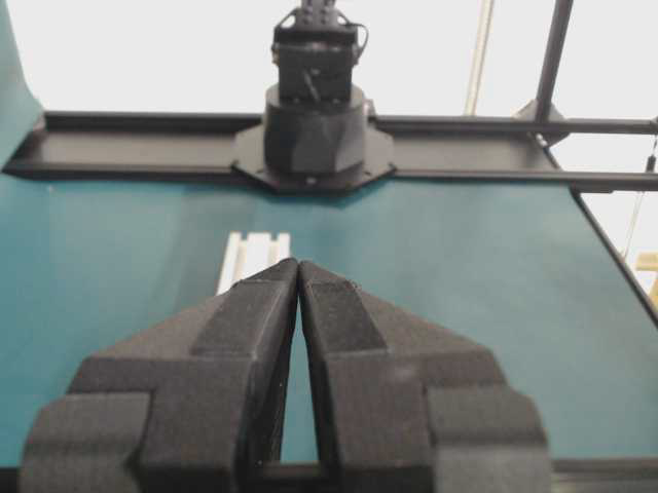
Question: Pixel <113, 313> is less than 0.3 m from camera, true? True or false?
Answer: false

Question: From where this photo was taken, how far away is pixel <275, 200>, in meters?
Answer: about 0.80 m

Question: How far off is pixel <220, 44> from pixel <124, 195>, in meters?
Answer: about 0.56 m

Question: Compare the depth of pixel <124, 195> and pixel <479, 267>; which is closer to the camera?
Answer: pixel <479, 267>

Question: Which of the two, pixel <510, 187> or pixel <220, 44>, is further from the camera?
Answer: pixel <220, 44>

